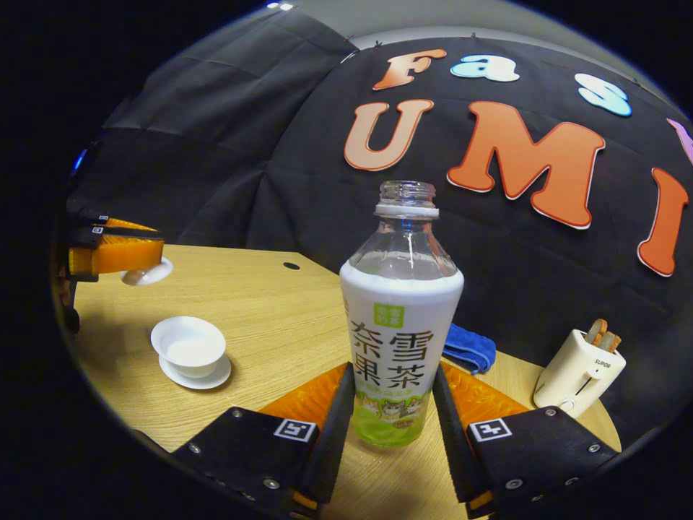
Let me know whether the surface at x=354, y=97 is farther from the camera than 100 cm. no
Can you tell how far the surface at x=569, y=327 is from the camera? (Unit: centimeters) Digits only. 28.6
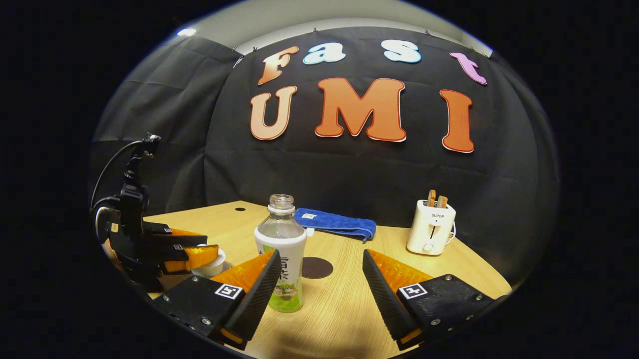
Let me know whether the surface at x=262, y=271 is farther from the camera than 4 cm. yes
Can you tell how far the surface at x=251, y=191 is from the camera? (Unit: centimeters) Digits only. 75.7
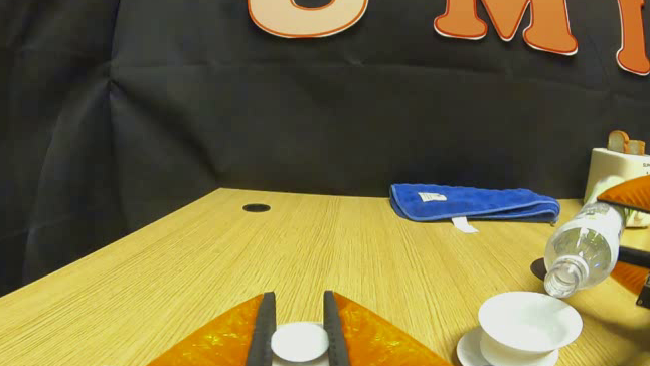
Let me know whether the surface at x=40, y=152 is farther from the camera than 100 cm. no
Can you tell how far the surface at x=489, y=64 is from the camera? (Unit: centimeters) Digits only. 58.5
